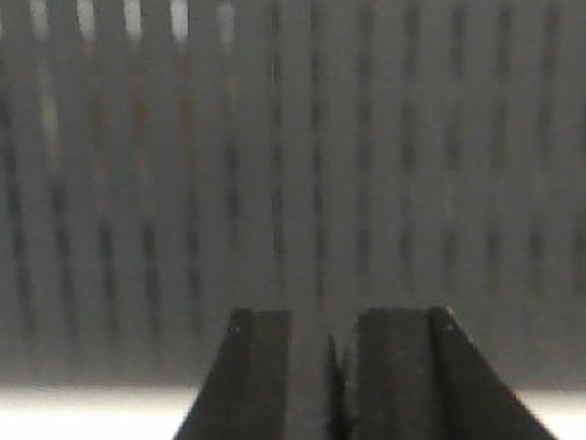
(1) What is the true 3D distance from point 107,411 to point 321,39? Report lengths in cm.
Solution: roughly 16.9 centimeters
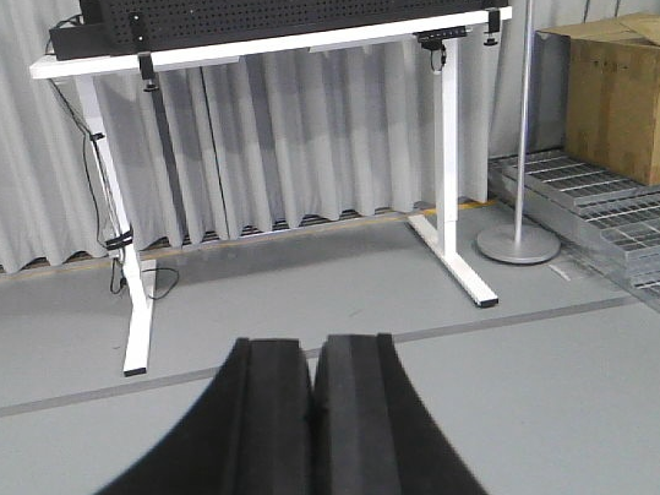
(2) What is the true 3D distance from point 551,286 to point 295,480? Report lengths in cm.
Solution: roughly 195.5 centimeters
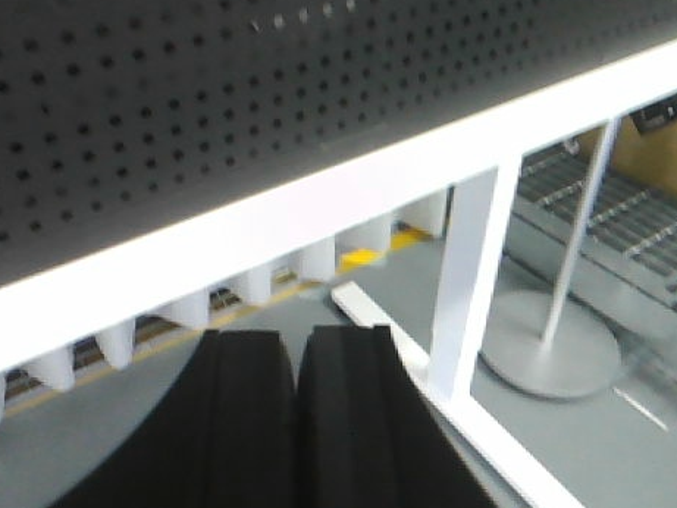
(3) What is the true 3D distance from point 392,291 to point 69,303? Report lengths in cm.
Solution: roughly 128.2 centimeters
